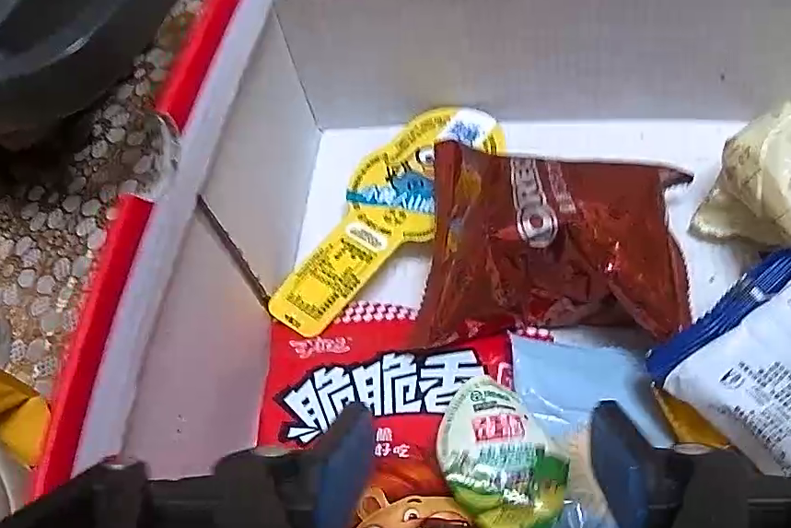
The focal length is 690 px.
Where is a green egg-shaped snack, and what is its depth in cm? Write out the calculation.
Pixel: (505, 464)
Edge pixels: (457, 501), (544, 432)
Size in the image = √((544 − 457)² + (501 − 432)²) = 111 px
Real size ≈ 3.1 cm
Distance = focal length × real size ÷ size in the image = 690 × 3.1 ÷ 111 = 19.3 cm
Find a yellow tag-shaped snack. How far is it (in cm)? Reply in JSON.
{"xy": [380, 216], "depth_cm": 26.1}
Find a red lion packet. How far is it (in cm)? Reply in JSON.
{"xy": [399, 469], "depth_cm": 19.0}
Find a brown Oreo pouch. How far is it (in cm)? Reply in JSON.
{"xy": [551, 239], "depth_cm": 20.7}
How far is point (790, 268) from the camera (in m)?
0.205
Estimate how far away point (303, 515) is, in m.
0.093
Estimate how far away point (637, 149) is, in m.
0.287
